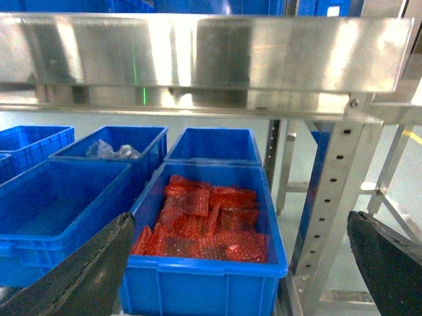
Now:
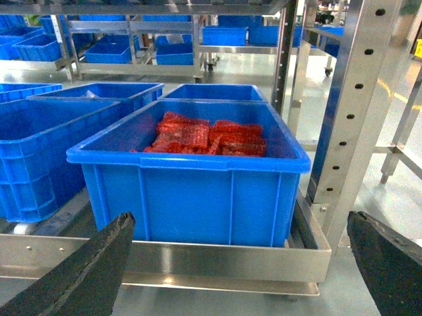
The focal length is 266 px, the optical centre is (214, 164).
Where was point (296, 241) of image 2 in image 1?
[282, 307]
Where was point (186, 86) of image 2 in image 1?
[189, 131]
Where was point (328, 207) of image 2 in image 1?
[307, 278]
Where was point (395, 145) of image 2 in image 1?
[379, 188]
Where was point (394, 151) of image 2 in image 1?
[378, 193]
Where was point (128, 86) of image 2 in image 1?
[134, 129]
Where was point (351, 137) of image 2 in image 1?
[324, 231]
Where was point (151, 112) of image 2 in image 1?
[160, 177]
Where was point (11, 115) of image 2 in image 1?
[37, 177]
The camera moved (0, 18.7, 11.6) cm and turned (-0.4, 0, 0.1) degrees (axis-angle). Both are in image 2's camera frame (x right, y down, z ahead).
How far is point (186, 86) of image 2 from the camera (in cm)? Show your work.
Match in image 1: (189, 131)
Lens distortion: small
With the camera's turn undone = (189, 131) rotated by (0.4, 0, -0.1) degrees = (189, 129)
Shift in y = 129 − 86 = 43 px
Pixels from centre = 129 − 164 = -35 px
Depth = (focal length × move down − pixels from centre × move ahead) ÷ shift = (266 × 18.7 − (-35) × 11.6) ÷ 43 = (4974.2 − (-406)) ÷ 43 = 5380.2 ÷ 43 = 125.1 cm
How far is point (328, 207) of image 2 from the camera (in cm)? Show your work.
Match in image 1: (307, 278)
Lens distortion: small
With the camera's turn undone = (307, 278) rotated by (0.4, 0, -0.1) degrees = (307, 276)
Shift in y = 276 − 207 = 69 px
Pixels from centre = 276 − 164 = 112 px
Depth = (focal length × move down − pixels from centre × move ahead) ÷ shift = (266 × 18.7 − 112 × 11.6) ÷ 69 = (4974.2 − 1299.2) ÷ 69 = 3675 ÷ 69 = 53.3 cm
